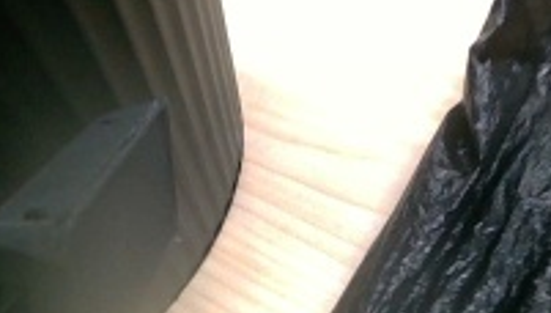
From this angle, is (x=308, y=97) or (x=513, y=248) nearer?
(x=513, y=248)

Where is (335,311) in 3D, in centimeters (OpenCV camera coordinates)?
(1.9, 4.7, 18.6)

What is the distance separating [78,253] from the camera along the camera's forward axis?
7.0 centimetres

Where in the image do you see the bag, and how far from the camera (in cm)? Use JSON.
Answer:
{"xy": [533, 201], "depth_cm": 19.1}

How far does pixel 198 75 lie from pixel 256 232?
0.076 m

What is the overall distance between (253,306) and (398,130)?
88mm

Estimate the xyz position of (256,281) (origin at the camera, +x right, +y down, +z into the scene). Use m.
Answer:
(-0.006, 0.043, 0.214)

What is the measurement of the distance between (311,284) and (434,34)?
125 millimetres

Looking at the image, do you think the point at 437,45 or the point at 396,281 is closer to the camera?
the point at 396,281

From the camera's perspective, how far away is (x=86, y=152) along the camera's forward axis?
8.4 cm

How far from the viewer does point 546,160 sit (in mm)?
197

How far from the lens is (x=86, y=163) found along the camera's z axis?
0.265 feet

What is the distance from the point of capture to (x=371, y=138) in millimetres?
237

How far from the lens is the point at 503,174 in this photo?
0.642 ft

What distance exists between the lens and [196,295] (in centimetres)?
21.4

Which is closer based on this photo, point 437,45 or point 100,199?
point 100,199

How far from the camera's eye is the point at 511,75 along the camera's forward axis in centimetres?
21.2

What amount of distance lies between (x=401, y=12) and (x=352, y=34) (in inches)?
1.06
